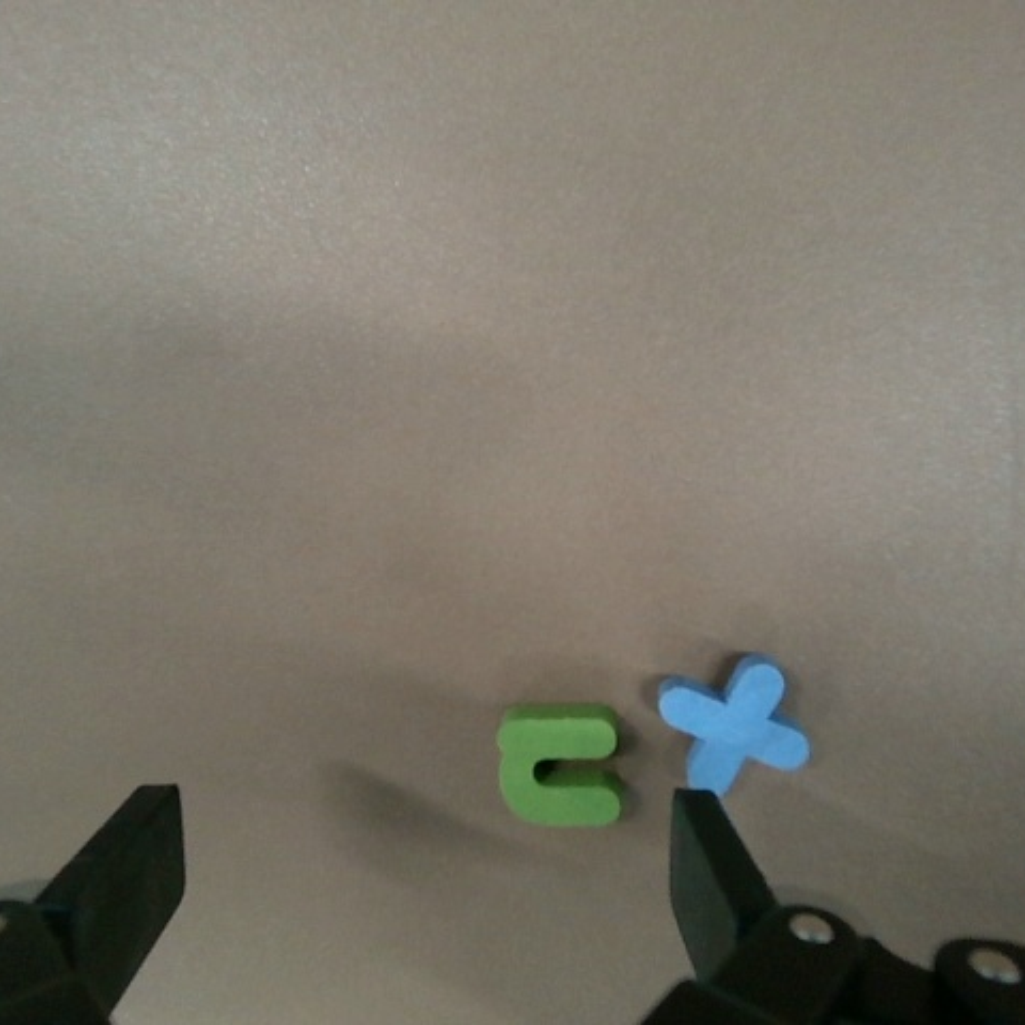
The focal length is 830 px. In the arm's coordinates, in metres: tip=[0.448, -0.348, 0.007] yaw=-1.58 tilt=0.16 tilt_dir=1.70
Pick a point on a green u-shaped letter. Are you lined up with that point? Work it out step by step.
Green u-shaped letter: pixel (526, 789)
Spot straight below the gripper: (443, 798)
Offset right in the image ≈ 0.019 m
Offset up in the image ≈ 0.007 m
Image right, in the arm's axes = (cos(yaw), sin(yaw)) = (cos(-1.58), sin(-1.58)) = (-0.009, -1.000)
Image up, in the arm's axes = (-sin(yaw), cos(yaw)) = (1.000, -0.009)
Move = offset right × image right + offset up × image up = 0.019 × (-0.009, -1.000) + 0.007 × (1.000, -0.009) = (0.007, -0.019) m
Goal = tip + move = (0.448, -0.348) + (0.007, -0.019) = (0.455, -0.367) m
Length of the move = √(0.007² + (-0.019)²) = 0.02025 m
Lined up (within 0.02 m)? 0.02025 ≥ 0.02, so no
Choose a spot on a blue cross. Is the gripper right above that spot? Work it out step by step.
Blue cross: pixel (733, 724)
Spot straight below the gripper: (443, 798)
Offset right in the image ≈ 0.060 m
Offset up in the image ≈ 0.022 m
Image right, in the arm's axes = (cos(yaw), sin(yaw)) = (cos(-1.58), sin(-1.58)) = (-0.009, -1.000)
Image up, in the arm's axes = (-sin(yaw), cos(yaw)) = (1.000, -0.009)
Move = offset right × image right + offset up × image up = 0.060 × (-0.009, -1.000) + 0.022 × (1.000, -0.009) = (0.021, -0.060) m
Goal = tip + move = (0.448, -0.348) + (0.021, -0.060) = (0.469, -0.408) m
Length of the move = √(0.021² + (-0.060)²) = 0.064 m
Lined up (within 0.02 m)? 0.064 ≥ 0.02, so no
